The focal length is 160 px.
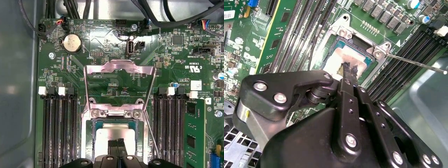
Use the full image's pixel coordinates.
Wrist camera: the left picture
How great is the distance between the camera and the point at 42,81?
17.6 centimetres

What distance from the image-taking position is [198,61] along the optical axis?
7.28 inches

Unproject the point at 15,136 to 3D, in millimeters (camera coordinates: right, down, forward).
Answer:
(-89, 48, 139)

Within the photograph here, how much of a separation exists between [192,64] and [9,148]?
207mm

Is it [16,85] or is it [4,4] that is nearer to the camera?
[4,4]

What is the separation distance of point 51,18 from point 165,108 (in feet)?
0.551

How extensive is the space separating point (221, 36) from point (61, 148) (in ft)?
0.744

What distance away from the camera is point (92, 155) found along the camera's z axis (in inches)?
6.80

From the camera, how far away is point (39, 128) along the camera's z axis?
0.172 metres

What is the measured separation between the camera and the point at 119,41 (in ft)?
0.594

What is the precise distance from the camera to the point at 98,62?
0.179 meters

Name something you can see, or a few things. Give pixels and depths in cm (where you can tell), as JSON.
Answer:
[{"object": "green module", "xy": [195, 136], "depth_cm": 15.9}, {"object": "cpu cover", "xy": [119, 65]}]

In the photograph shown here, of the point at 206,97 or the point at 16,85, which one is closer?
the point at 16,85

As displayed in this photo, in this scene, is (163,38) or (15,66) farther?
(163,38)

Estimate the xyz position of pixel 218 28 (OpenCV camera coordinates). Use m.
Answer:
(0.128, -0.066, 0.187)

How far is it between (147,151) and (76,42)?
0.147 meters

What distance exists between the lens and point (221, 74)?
177 mm

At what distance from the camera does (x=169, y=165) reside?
10.0cm
